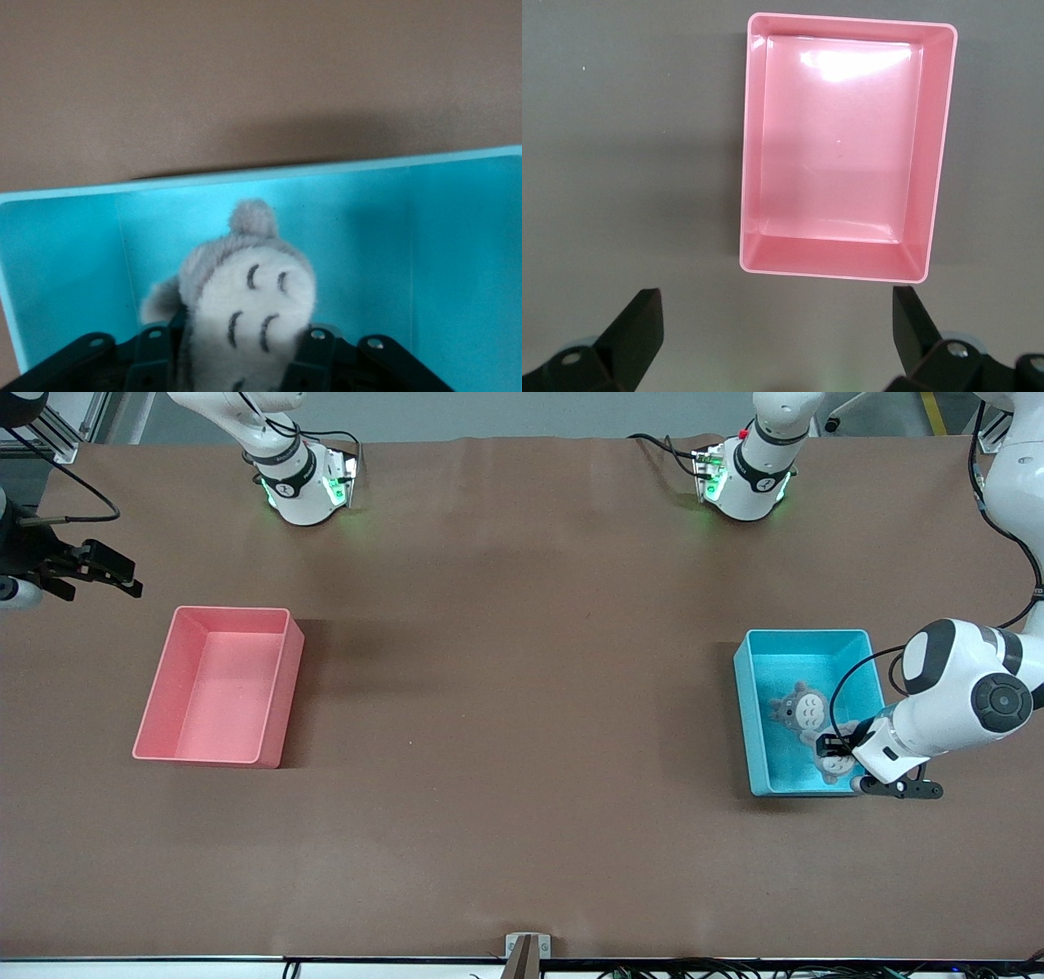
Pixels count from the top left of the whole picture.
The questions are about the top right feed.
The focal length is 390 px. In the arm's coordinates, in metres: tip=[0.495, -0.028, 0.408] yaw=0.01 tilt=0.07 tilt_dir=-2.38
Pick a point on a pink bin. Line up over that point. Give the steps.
Pink bin: pixel (751, 140)
Where the gripper would land: (807, 146)
Offset right in the picture ≈ -0.070 m
Offset up in the picture ≈ 0.020 m
Picture right, in the arm's axes = (cos(yaw), sin(yaw)) = (cos(0.01), sin(0.01)) = (1.000, 0.010)
Picture up, in the arm's axes = (-sin(yaw), cos(yaw)) = (-0.010, 1.000)
Move = offset right · picture right + offset up · picture up = -0.070 · (1.000, 0.010) + 0.020 · (-0.010, 1.000) = (-0.070, 0.019) m
Target = tip + move = (0.495, -0.028) + (-0.070, 0.019) = (0.425, -0.009) m
Length of the move = √((-0.070)² + 0.019²) = 0.073 m
Lined up already (within 0.02 m)? 0.073 ≥ 0.02, so no
